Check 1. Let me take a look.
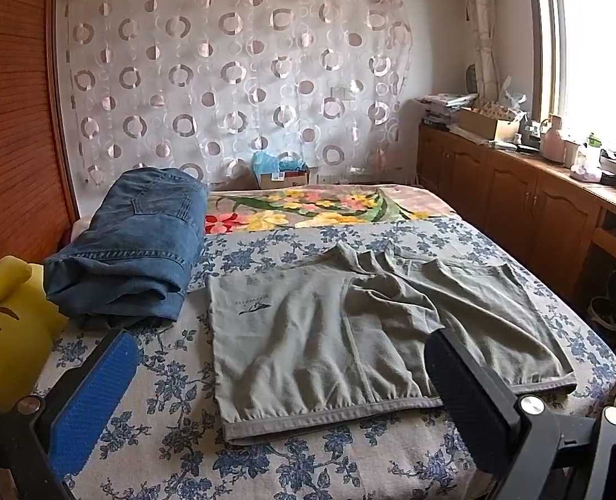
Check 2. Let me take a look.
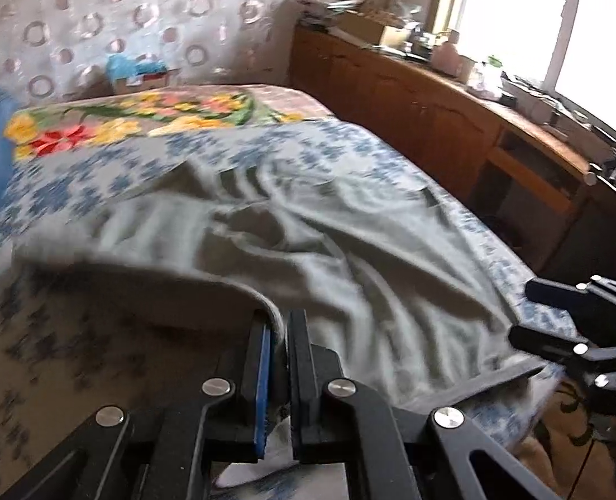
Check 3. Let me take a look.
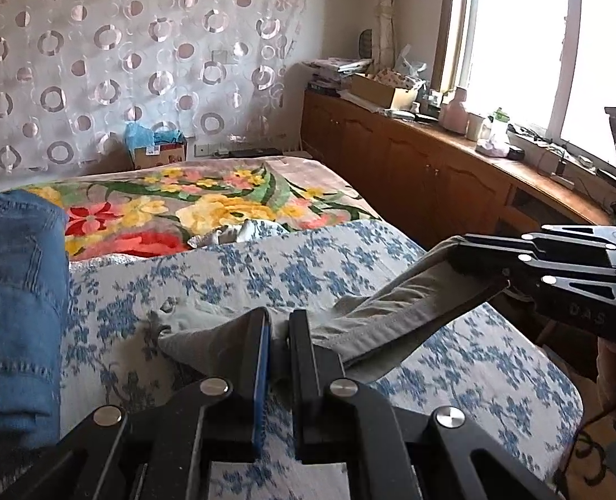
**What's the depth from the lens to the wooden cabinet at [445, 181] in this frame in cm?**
139.3 cm

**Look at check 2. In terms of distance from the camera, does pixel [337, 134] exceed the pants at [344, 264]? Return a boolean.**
true

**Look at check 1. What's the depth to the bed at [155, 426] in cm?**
23.4 cm

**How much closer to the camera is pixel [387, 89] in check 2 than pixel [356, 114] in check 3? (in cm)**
28.7 cm

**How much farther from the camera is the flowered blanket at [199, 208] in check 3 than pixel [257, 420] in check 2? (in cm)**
93.3 cm

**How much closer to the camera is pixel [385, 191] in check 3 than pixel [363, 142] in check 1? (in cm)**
39.1 cm

